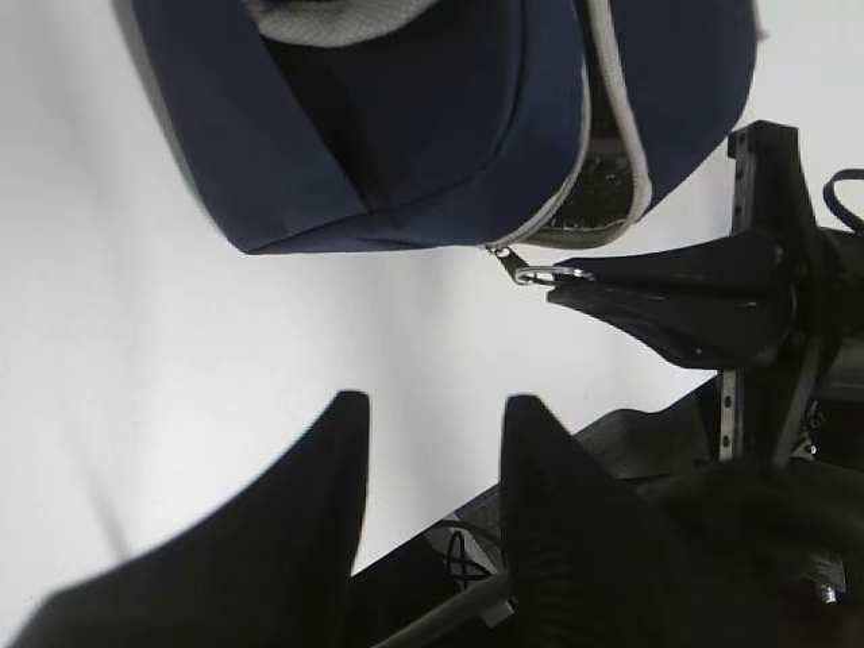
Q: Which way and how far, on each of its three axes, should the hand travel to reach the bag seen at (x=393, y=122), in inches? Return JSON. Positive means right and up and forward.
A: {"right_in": -0.6, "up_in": 2.0, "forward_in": 4.2}
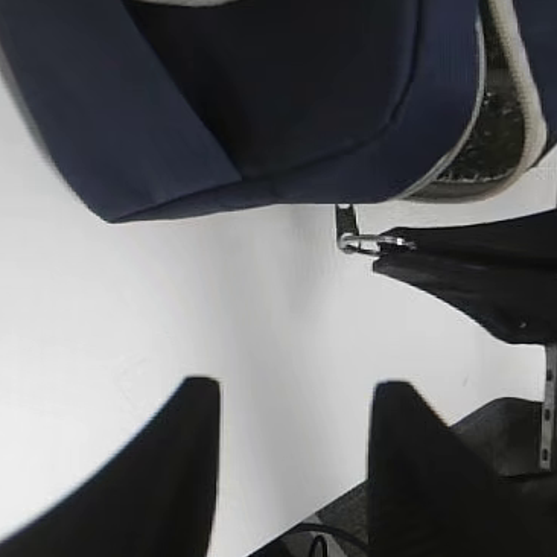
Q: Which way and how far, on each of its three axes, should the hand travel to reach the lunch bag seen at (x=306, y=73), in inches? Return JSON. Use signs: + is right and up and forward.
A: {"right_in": 0.0, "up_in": 2.0, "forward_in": 3.9}
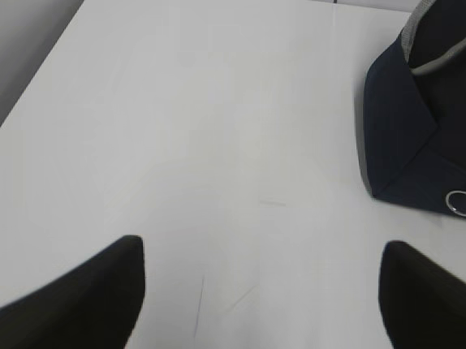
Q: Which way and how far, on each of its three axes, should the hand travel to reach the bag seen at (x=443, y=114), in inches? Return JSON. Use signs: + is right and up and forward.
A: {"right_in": 5.8, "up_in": 0.2, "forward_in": 8.9}
